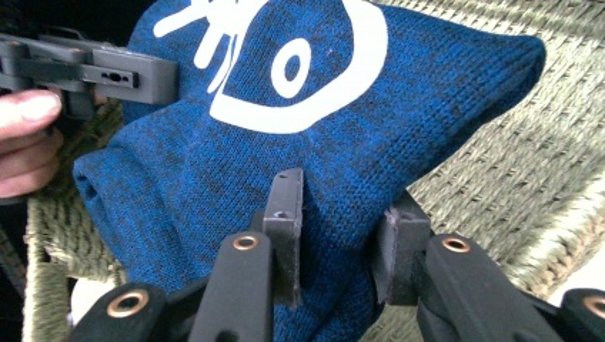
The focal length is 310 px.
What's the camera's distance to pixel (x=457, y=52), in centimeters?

Around 7.6 centimeters

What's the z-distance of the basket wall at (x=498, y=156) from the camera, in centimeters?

Around 19.8 centimeters

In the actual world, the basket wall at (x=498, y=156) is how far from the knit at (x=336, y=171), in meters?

Around 0.163 meters

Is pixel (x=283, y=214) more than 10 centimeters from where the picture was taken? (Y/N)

N

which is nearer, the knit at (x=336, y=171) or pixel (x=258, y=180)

The knit at (x=336, y=171)

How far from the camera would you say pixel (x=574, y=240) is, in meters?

Around 0.130 meters

